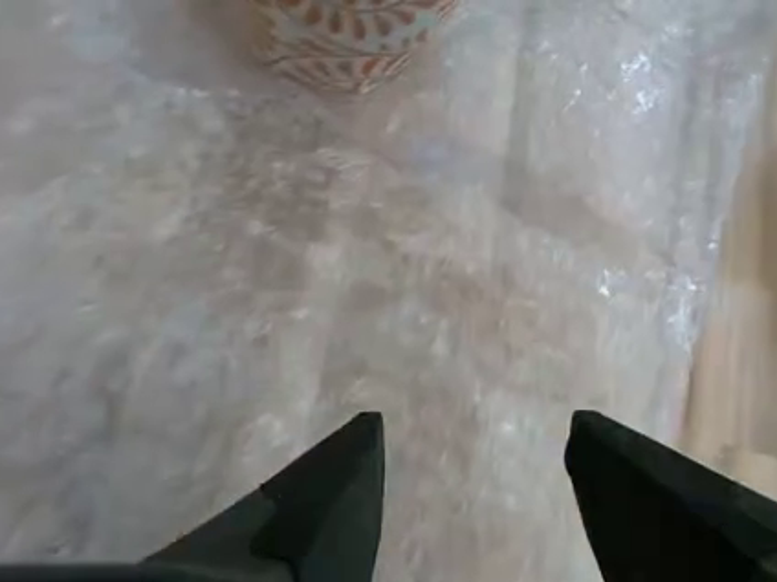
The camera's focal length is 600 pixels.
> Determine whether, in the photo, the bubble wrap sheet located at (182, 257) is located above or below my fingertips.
above
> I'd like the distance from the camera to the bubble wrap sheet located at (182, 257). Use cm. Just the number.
15.9
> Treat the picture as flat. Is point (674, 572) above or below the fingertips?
below
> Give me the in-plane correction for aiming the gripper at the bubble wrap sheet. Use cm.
left by 7.7, then up by 2.0
